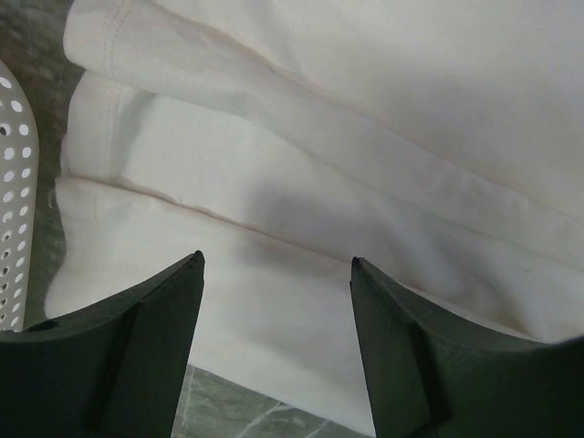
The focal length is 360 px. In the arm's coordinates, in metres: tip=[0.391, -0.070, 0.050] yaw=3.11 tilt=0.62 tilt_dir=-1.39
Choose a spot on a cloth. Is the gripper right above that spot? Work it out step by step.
Cloth: at (286, 139)
Going straight down, the gripper lands at: (290, 236)
Offset right in the picture: about -0.002 m
Offset up in the picture: about 0.049 m
Picture right, in the arm's axes = (cos(yaw), sin(yaw)) = (cos(3.11), sin(3.11)) = (-1.000, 0.032)
Picture up, in the arm's axes = (-sin(yaw), cos(yaw)) = (-0.032, -1.000)
Move = offset right * picture right + offset up * picture up = -0.002 * (-1.000, 0.032) + 0.049 * (-0.032, -1.000) = (0.000, -0.049) m
Target = tip + move = (0.391, -0.070) + (0.000, -0.049) = (0.391, -0.119) m
Distance to move = sqrt(0.000^2 + (-0.049)^2) = 0.049 m
Lined up (within 0.02 m)? 0.049 >= 0.02, so no
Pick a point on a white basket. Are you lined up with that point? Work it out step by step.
White basket: at (19, 139)
Going straight down, the gripper lands at: (290, 236)
Offset right in the picture: about -0.134 m
Offset up in the picture: about 0.048 m
Picture right, in the arm's axes = (cos(yaw), sin(yaw)) = (cos(3.11), sin(3.11)) = (-1.000, 0.032)
Picture up, in the arm's axes = (-sin(yaw), cos(yaw)) = (-0.032, -1.000)
Move = offset right * picture right + offset up * picture up = -0.134 * (-1.000, 0.032) + 0.048 * (-0.032, -1.000) = (0.132, -0.052) m
Target = tip + move = (0.391, -0.070) + (0.132, -0.052) = (0.523, -0.122) m
Distance to move = sqrt(0.132^2 + (-0.052)^2) = 0.142 m
Lined up (within 0.02 m)? 0.142 >= 0.02, so no
